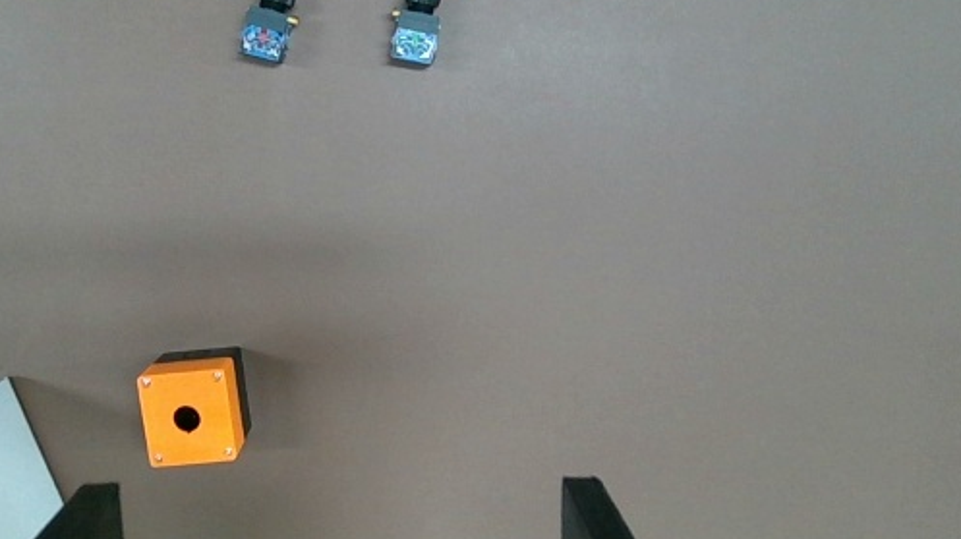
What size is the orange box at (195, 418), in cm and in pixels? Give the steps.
Physical size ≈ 8.9 cm
Edges: (188, 352), (200, 462)
Size in the image = sqrt((200 - 188)^2 + (462 - 352)^2) = 111 px
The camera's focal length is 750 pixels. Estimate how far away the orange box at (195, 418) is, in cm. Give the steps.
Depth = focal length * physical size / size in the image = 750 * 8.9 / 111 = 60.1 cm
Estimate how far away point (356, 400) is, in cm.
65.8
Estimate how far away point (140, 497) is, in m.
0.67
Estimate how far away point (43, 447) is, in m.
0.67
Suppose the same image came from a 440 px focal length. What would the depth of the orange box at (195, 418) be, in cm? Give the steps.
Depth = focal length * physical size / size in the image = 440 * 8.9 / 111 = 35.3 cm
